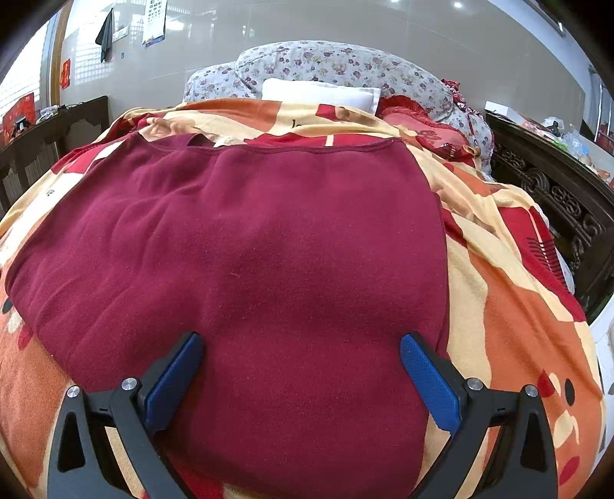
estimated depth of the spot at (141, 131) = 12.2 inches
nearest pick (the spot at (122, 240), the spot at (456, 114)) = the spot at (122, 240)
the spot at (101, 271) depth value = 4.9 inches
